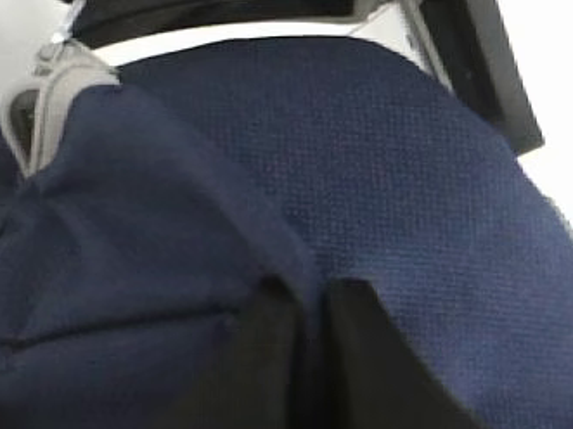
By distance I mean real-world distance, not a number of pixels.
Straight-line distance, pixel (x=272, y=383) to pixel (x=248, y=343): 1 cm.
Measured from the camera, pixel (x=272, y=383) is 9 cm away.
In this image, the depth of pixel (x=291, y=341) is roughly 10 cm.
Relative to the camera, pixel (x=359, y=338) sits at a depth of 10 cm.
Between pixel (x=357, y=409) and pixel (x=326, y=294), the more distant from the lens is pixel (x=326, y=294).
Pixel (x=248, y=343) and pixel (x=547, y=76) differ in depth, and the closer of them is pixel (x=248, y=343).
